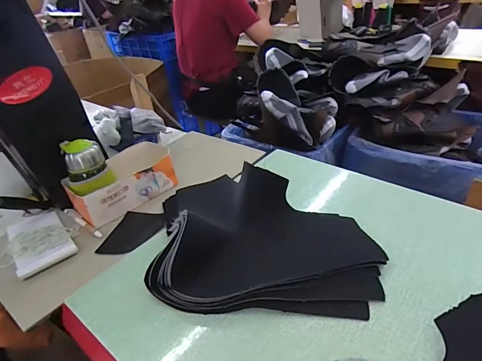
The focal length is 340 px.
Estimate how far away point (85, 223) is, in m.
0.618
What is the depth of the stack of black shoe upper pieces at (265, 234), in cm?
47.2
